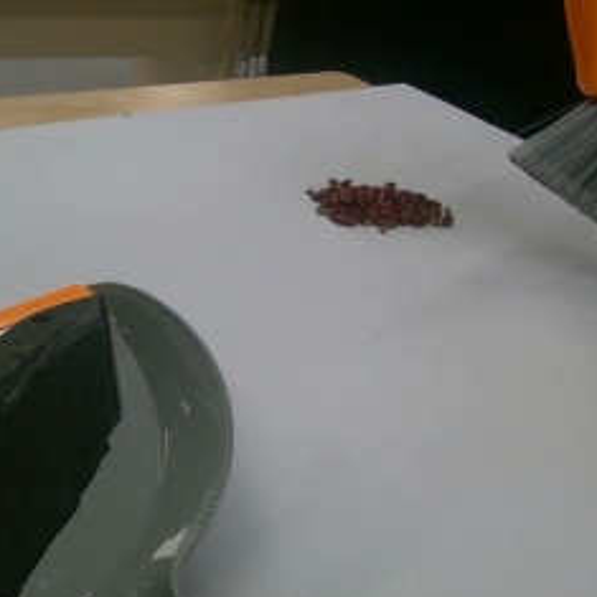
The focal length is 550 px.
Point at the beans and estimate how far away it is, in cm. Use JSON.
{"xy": [379, 204], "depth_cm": 40.5}
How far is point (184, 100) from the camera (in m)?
0.54
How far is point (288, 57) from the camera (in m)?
1.49
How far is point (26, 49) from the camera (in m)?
1.43
